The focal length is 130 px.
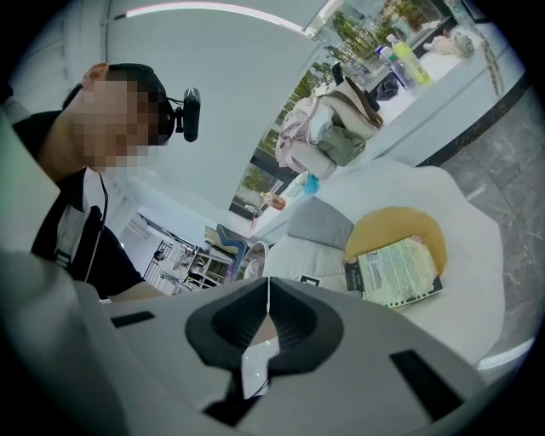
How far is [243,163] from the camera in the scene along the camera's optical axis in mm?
945

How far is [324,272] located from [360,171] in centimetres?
46.6

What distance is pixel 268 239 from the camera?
5.016ft

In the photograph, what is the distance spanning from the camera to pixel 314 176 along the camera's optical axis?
2.276ft

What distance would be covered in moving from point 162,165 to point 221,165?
2.932ft

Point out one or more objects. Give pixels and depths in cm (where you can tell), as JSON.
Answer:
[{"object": "cushion", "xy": [400, 226]}, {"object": "book", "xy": [396, 272]}, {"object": "grey pillow", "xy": [319, 224], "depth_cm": 59.6}]

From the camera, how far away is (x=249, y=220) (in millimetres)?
1735

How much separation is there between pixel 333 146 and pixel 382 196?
0.924ft

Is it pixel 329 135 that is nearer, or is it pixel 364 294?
pixel 364 294

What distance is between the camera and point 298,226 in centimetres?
63.9

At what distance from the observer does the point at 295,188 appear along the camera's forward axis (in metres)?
0.826

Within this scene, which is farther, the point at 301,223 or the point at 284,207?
the point at 284,207

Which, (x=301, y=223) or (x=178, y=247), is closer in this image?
(x=301, y=223)

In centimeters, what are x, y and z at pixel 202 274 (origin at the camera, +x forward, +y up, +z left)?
(219.2, -116.0, 134.5)

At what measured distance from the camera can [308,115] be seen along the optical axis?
432 millimetres

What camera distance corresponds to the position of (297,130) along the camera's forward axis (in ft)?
1.725

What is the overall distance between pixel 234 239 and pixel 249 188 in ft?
2.709

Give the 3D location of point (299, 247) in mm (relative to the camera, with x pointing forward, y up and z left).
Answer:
(585, -152, -131)
